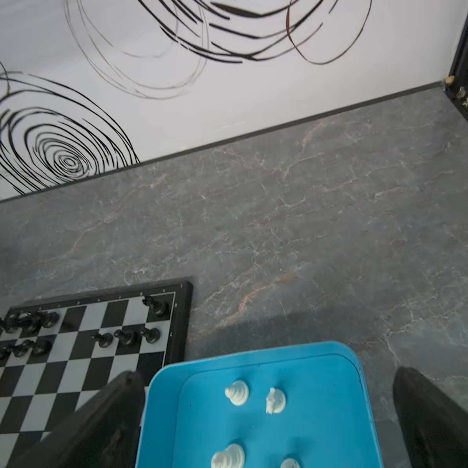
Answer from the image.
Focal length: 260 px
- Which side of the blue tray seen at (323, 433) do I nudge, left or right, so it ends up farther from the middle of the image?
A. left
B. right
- A
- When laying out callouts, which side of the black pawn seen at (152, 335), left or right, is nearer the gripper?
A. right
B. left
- A
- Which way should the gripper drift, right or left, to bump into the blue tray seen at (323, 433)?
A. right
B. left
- A
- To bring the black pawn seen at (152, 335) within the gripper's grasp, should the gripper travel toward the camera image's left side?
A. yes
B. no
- A
